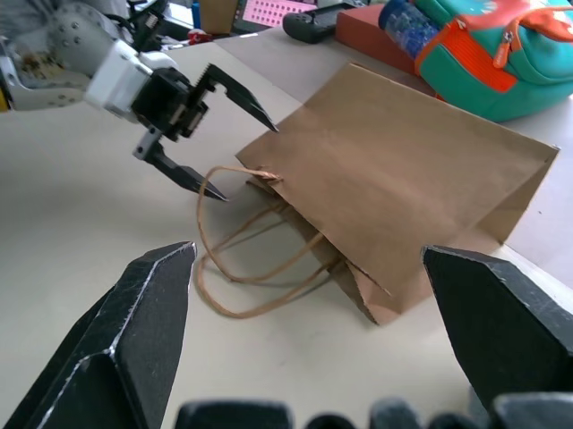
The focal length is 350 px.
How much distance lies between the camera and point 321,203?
0.925 ft

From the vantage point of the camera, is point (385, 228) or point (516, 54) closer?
point (385, 228)

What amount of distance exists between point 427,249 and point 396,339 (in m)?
0.16

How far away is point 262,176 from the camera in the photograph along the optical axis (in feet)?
1.01

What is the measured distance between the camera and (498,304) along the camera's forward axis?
0.234 feet

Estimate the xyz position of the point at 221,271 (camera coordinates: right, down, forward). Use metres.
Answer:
(-0.048, 0.045, 0.277)

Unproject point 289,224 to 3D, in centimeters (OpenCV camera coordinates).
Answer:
(0.6, 1.0, 32.0)

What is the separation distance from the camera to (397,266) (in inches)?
9.35

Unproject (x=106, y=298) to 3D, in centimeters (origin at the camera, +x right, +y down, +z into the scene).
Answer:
(-3.4, 1.6, 6.8)

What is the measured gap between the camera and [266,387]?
0.21 m

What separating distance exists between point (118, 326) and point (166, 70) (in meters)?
0.27

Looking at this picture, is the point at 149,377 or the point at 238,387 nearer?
the point at 149,377

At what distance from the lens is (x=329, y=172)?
294mm

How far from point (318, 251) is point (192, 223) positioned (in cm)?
11.1

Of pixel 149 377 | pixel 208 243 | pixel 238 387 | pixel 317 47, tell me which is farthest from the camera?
pixel 317 47

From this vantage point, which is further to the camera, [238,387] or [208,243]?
[208,243]

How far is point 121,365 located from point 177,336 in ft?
0.09

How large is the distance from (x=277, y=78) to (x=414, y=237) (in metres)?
0.38

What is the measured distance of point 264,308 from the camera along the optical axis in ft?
0.83

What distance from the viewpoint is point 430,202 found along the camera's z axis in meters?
0.25

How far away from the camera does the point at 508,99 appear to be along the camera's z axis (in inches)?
16.41

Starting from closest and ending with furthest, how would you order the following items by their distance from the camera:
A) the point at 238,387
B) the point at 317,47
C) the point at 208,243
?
the point at 238,387 → the point at 208,243 → the point at 317,47

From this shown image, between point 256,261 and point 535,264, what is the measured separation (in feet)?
0.76
